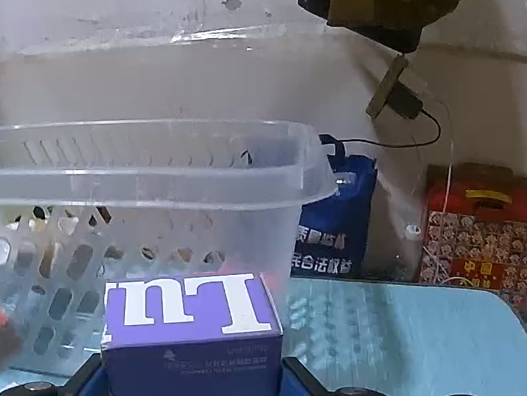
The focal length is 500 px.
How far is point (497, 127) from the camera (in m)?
0.852
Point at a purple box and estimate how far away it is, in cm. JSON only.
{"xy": [192, 349], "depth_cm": 12.5}
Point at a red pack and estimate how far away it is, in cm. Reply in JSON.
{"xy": [488, 231], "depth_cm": 88.0}
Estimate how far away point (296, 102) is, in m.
0.971
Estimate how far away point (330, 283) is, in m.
0.396
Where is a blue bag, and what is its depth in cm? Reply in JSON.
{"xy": [332, 231], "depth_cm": 87.9}
